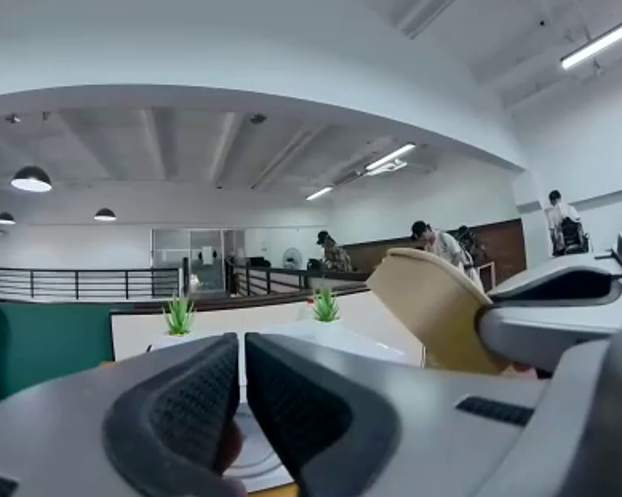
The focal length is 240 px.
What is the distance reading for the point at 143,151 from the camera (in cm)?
312.6

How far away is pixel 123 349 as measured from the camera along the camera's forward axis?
0.740m

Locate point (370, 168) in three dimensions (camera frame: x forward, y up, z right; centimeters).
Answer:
(454.8, 147.3, 115.7)

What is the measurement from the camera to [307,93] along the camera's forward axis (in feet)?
4.374

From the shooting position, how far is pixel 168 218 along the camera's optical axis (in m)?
4.209

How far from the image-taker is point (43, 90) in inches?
22.63

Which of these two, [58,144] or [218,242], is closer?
[58,144]

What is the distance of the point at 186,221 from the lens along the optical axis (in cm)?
438.1

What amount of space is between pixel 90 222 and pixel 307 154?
4513mm

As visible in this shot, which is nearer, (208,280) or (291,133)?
(291,133)

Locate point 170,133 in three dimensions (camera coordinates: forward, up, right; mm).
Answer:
(2927, 1733, -2028)

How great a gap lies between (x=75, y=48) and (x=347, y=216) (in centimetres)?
528.4

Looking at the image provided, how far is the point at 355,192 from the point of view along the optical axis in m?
5.519

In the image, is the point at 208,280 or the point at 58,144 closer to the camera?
the point at 58,144

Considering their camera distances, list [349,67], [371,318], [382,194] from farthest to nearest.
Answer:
[382,194] > [349,67] > [371,318]

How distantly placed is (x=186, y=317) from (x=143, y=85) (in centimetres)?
121.6

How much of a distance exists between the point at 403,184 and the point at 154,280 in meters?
5.612

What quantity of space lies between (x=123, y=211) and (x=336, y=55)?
459.1 cm

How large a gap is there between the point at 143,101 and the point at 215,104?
1.373ft

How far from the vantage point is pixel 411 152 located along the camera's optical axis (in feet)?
14.290

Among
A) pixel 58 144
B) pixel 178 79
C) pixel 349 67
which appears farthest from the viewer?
pixel 58 144

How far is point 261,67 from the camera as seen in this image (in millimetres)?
1194

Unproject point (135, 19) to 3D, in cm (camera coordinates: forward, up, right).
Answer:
(80.3, 138.0, -94.6)
